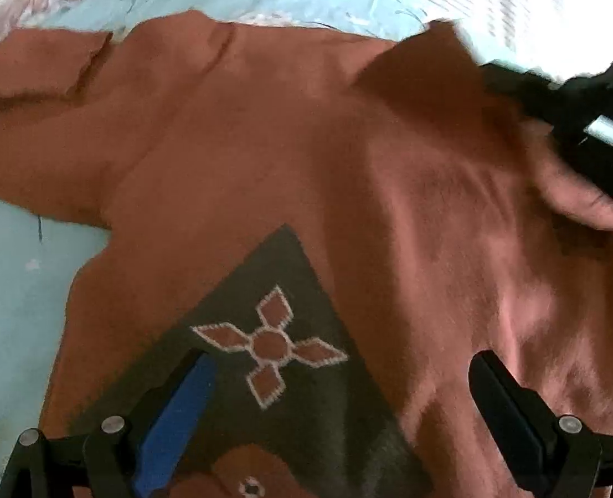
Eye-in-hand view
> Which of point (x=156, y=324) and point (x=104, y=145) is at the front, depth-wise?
point (x=156, y=324)
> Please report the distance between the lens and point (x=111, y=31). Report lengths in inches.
9.0
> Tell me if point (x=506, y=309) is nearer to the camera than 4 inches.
no
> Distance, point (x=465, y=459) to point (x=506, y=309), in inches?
4.3
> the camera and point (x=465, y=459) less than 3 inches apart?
no
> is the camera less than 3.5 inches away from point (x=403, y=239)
no
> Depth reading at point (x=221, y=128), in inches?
7.8
